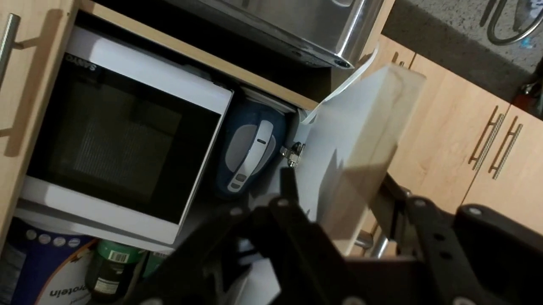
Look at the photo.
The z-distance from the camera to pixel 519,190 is 117.8 centimetres.
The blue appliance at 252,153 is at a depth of 61.2 centimetres.
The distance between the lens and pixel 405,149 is 104.8 centimetres.
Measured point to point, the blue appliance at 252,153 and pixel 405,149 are 65.3 centimetres apart.
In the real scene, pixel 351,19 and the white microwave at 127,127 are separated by 37.0 centimetres, point to point.
